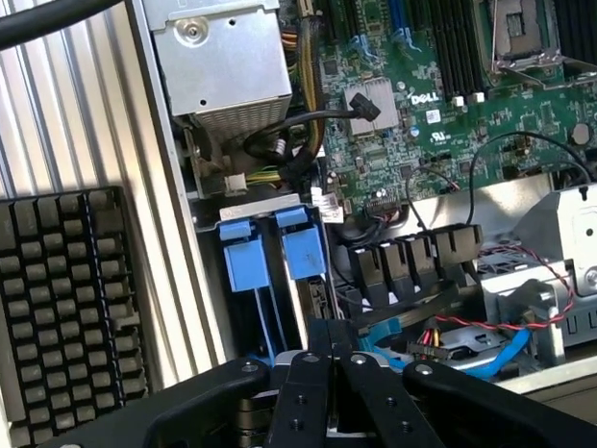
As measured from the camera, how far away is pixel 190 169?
224 millimetres

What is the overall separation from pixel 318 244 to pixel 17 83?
321 millimetres

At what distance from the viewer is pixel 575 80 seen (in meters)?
0.371

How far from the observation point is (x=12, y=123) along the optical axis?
0.338 metres

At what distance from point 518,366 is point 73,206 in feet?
1.150

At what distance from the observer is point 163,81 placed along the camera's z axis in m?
0.190

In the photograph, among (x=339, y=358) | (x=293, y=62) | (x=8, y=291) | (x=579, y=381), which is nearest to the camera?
(x=339, y=358)

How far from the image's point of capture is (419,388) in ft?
0.326

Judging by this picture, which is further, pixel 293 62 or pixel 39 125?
pixel 39 125

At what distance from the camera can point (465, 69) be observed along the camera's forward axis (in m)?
0.354

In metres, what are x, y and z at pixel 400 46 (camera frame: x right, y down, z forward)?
(0.095, -0.165, 0.350)

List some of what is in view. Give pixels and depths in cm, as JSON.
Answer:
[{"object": "disk", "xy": [303, 252], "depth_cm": 21.3}, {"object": "power supply", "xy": [220, 58], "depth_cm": 19.2}]

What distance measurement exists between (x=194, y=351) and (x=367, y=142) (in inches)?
10.23

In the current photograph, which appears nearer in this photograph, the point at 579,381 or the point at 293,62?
the point at 579,381

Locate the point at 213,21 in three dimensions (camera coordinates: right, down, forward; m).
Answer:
(-0.043, -0.102, 0.190)

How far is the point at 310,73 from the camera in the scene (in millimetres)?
262

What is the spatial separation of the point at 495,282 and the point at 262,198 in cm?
19.2

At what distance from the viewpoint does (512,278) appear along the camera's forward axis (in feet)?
0.957
